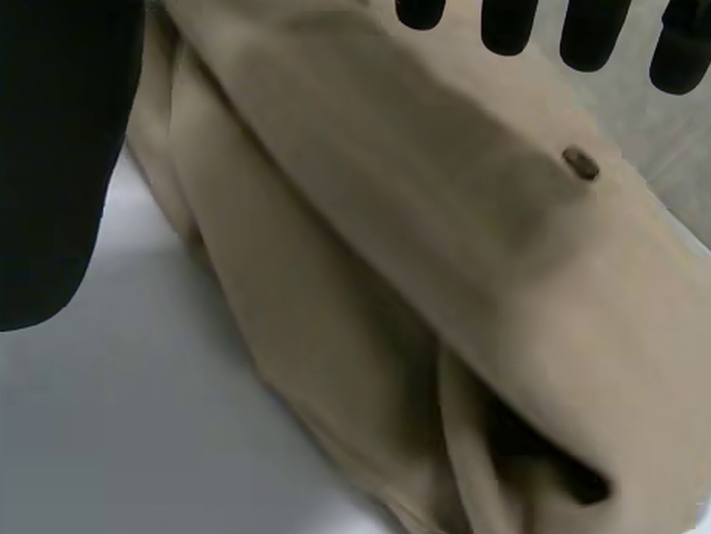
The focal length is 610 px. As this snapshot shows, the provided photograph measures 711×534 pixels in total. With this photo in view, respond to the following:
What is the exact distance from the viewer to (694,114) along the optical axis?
0.634m

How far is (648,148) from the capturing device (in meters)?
0.666

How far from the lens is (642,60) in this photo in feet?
2.177

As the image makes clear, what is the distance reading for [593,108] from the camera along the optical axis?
702mm

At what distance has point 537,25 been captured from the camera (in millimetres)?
734

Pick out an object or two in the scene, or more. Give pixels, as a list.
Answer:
- garment [523,284]
- small dark button [580,164]

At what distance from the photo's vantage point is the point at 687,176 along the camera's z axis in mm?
643
